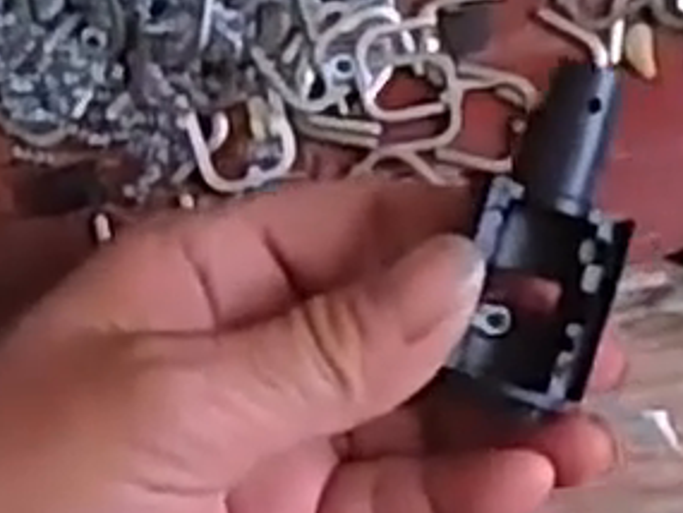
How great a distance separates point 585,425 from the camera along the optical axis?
25.1 cm

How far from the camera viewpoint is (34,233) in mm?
305

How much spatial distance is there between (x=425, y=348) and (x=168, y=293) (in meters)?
0.041

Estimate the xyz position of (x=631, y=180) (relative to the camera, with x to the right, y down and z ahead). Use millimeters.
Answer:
(54, -14, 315)

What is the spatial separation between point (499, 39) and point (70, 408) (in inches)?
4.92

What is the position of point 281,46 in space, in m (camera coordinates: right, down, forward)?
(-0.011, -0.038, 0.306)

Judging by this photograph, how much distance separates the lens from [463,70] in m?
0.311

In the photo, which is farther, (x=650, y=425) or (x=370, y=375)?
(x=650, y=425)

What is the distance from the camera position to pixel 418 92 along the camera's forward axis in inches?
12.28

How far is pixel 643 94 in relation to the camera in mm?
314

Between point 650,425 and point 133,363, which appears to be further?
point 650,425

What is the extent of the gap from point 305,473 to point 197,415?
0.041 metres

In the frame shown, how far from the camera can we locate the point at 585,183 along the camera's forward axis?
0.251m

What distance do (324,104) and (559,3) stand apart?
0.048 meters

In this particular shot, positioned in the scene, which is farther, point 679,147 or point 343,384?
point 679,147

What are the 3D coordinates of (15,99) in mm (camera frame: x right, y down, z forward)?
(-59, -28, 302)

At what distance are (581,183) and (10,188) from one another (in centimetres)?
11.3

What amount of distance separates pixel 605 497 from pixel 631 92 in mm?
76

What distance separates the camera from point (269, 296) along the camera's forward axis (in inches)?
10.21

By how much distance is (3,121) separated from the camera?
305 mm

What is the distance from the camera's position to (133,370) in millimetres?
229
